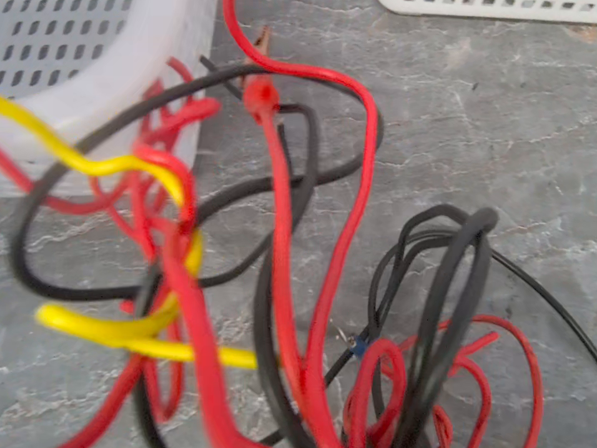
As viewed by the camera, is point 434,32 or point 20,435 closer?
point 20,435

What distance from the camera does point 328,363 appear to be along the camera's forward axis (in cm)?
17.9

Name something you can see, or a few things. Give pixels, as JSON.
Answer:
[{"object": "cables", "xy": [283, 245]}]

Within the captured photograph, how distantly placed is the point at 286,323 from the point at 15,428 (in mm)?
161

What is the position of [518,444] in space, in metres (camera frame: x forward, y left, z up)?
(0.155, -0.088, -0.082)

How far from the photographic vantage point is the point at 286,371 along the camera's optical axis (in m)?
0.086

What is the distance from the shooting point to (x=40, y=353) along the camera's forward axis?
20.4cm

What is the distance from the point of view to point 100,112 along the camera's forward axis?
0.107 meters

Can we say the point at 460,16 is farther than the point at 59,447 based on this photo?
Yes

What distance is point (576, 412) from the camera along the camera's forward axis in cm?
15.4

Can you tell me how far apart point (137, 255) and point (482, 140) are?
0.573 ft

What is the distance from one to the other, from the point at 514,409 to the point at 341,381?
0.072 m

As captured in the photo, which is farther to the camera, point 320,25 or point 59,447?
point 320,25

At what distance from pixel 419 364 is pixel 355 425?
1.9cm

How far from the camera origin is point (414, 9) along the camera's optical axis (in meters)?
0.222

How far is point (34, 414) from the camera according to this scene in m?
0.195

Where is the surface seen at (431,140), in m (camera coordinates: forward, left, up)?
(0.206, -0.069, 0.040)

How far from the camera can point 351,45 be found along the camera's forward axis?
0.767 ft
